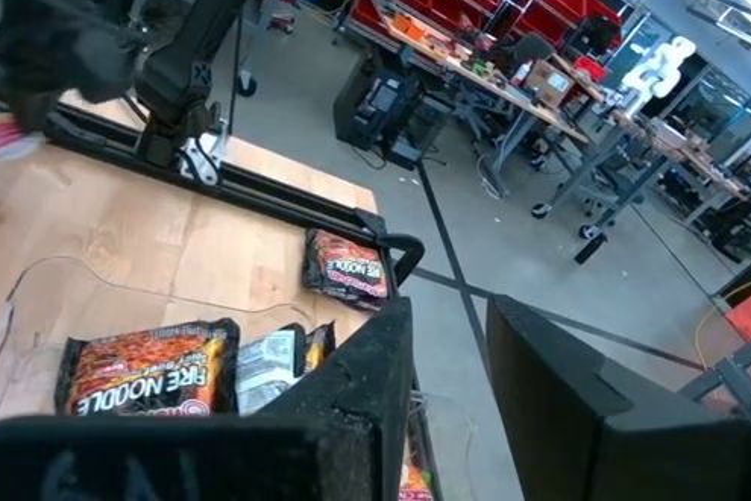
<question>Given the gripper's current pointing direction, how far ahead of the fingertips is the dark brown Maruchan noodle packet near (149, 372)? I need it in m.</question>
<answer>0.25</answer>
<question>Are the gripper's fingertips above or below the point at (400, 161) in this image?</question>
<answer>below</answer>
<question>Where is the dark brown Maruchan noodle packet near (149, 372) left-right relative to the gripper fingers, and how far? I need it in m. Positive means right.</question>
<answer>-0.23</answer>
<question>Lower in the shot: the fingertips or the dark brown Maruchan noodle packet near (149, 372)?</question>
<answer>the dark brown Maruchan noodle packet near (149, 372)</answer>
